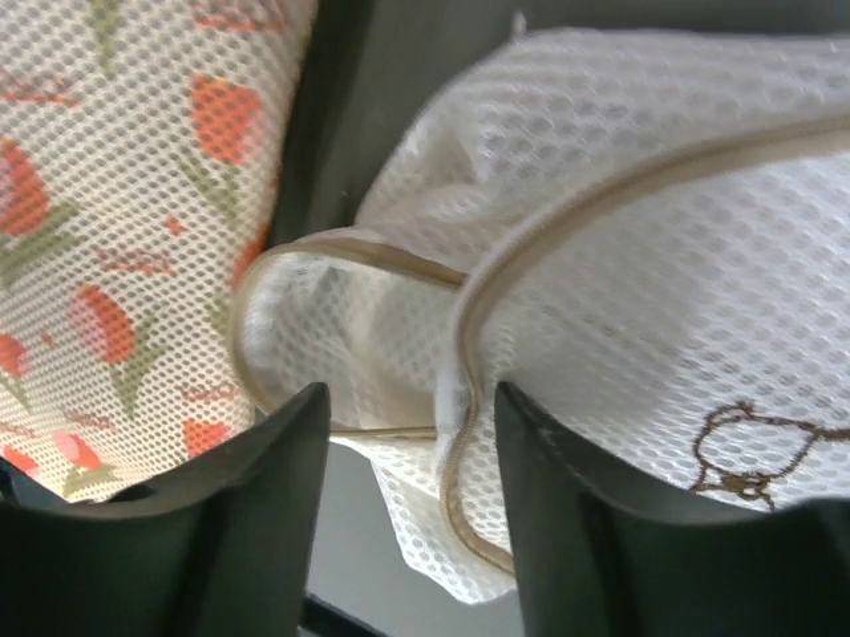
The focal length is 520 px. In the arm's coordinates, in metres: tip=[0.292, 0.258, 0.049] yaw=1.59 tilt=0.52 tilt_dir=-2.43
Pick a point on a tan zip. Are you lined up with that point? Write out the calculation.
Tan zip: at (818, 138)
Where the gripper would land: (411, 393)
Gap right in the image ≈ 0.074 m
Gap up in the image ≈ 0.075 m
Image right, in the arm's axes = (cos(yaw), sin(yaw)) = (cos(1.59), sin(1.59)) = (-0.019, 1.000)
Image up, in the arm's axes = (-sin(yaw), cos(yaw)) = (-1.000, -0.019)
Move = gap right × image right + gap up × image up = 0.074 × (-0.019, 1.000) + 0.075 × (-1.000, -0.019) = (-0.076, 0.073) m
Target = tip + move = (0.292, 0.258) + (-0.076, 0.073) = (0.216, 0.331) m
Length of the move = √((-0.076)² + 0.073²) = 0.105 m
Lined up (within 0.02 m)? 0.105 ≥ 0.02, so no
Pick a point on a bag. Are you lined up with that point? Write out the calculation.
Bag: at (603, 226)
Where the gripper would land: (411, 393)
Gap right in the image ≈ 0.044 m
Gap up in the image ≈ 0.058 m
Image right, in the arm's axes = (cos(yaw), sin(yaw)) = (cos(1.59), sin(1.59)) = (-0.019, 1.000)
Image up, in the arm's axes = (-sin(yaw), cos(yaw)) = (-1.000, -0.019)
Move = gap right × image right + gap up × image up = 0.044 × (-0.019, 1.000) + 0.058 × (-1.000, -0.019) = (-0.059, 0.043) m
Target = tip + move = (0.292, 0.258) + (-0.059, 0.043) = (0.233, 0.301) m
Length of the move = √((-0.059)² + 0.043²) = 0.073 m
Lined up (within 0.02 m)? 0.073 ≥ 0.02, so no
